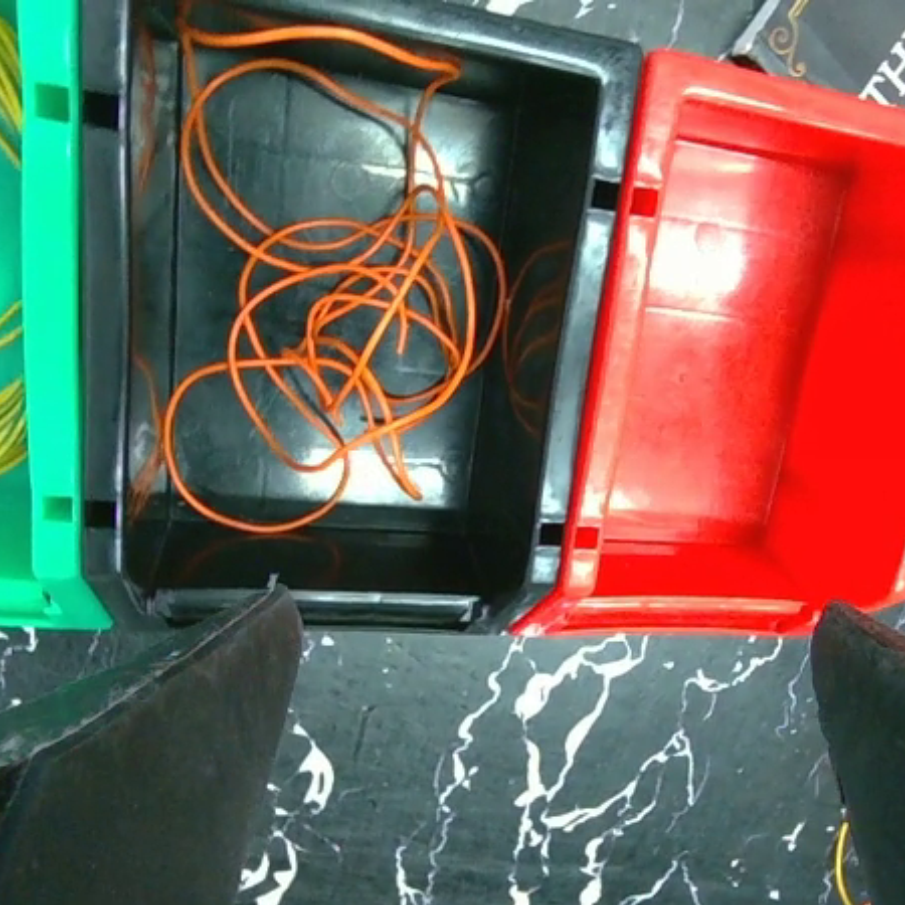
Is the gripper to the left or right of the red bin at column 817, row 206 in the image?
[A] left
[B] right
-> A
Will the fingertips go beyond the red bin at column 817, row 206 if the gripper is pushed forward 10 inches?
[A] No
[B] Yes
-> B
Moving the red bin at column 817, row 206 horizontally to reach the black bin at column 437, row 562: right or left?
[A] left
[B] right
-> A
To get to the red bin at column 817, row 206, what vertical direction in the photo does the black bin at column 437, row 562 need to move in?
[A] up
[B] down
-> A
